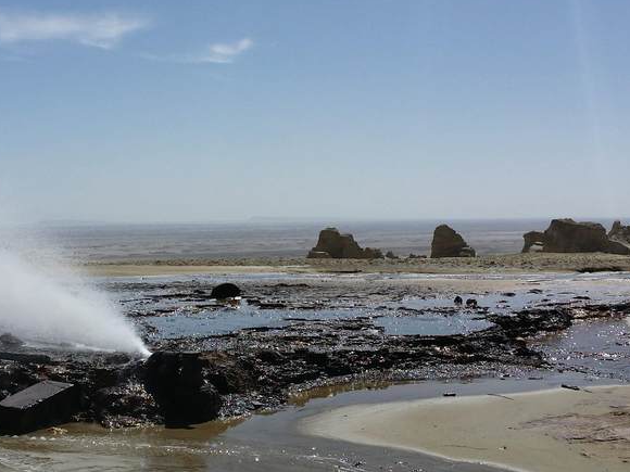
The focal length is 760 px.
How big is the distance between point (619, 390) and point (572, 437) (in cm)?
395

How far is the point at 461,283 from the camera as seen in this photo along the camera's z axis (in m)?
40.5

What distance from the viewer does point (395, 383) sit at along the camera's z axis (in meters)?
16.3

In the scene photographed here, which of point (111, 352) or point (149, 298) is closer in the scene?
point (111, 352)

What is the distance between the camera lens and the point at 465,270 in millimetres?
49461

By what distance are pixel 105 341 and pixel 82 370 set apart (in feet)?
18.5

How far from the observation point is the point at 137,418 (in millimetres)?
12459

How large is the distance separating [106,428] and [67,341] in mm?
8205

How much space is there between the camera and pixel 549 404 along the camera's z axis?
14.0m

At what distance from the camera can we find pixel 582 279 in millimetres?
43427

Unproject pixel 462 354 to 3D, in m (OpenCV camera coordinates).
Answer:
(3.57, 2.92, 19.53)

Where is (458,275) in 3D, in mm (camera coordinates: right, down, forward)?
(8399, 2308, 46735)

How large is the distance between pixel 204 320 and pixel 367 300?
9831mm

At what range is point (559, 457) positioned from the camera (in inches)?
423

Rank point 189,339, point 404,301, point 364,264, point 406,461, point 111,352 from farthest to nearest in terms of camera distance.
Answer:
point 364,264
point 404,301
point 189,339
point 111,352
point 406,461

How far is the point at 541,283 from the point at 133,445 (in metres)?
33.3

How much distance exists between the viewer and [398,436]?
11.8 metres

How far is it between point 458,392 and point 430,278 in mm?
29382

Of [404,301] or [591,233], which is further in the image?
[591,233]

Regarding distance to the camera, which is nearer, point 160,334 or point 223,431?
point 223,431

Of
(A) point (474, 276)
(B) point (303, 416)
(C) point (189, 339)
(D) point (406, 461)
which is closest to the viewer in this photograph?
(D) point (406, 461)

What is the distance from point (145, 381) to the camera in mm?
13519

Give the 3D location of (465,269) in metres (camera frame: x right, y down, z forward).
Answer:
(9.41, 2.13, 50.11)
